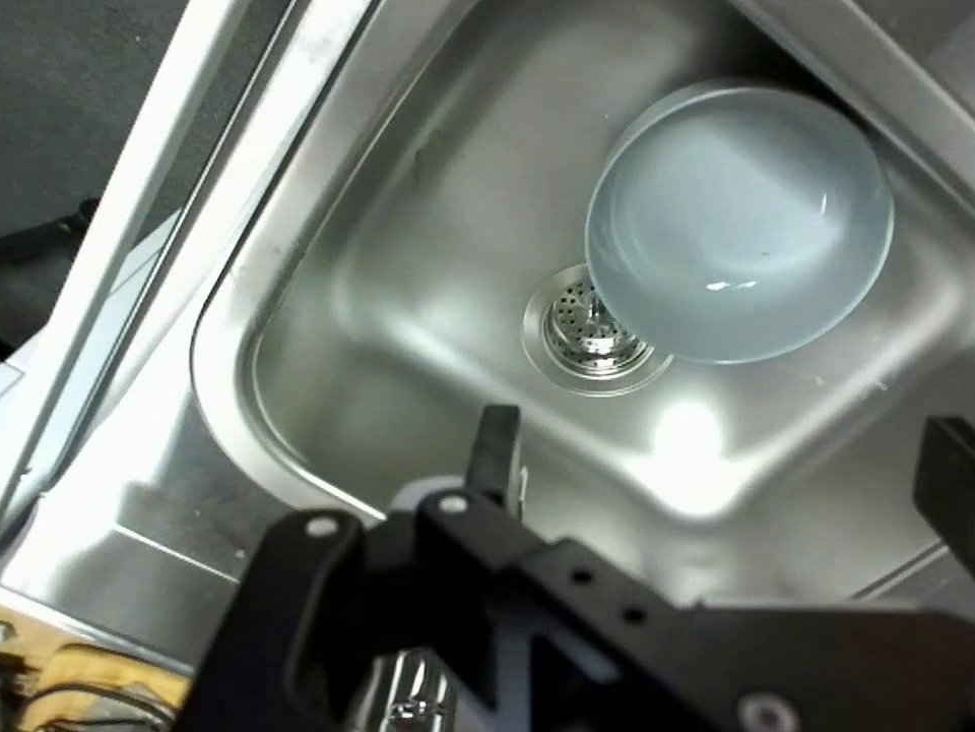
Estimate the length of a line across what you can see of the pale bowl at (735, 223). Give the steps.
Actual span ~ 18.6 cm
Edge pixels: (590, 200), (888, 250)
Span in pixels = sqrt((888 - 590)**2 + (250 - 200)**2) = 302 px
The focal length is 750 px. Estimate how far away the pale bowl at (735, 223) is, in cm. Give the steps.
Distance = focal length * actual span / span in pixels = 750 * 18.6 / 302 = 46.2 cm
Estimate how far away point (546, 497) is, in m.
0.608
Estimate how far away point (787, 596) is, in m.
0.619
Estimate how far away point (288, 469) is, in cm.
46.2
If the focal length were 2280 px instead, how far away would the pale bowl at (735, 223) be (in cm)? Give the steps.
Distance = focal length * actual span / span in pixels = 2280 * 18.6 / 302 = 140.4 cm
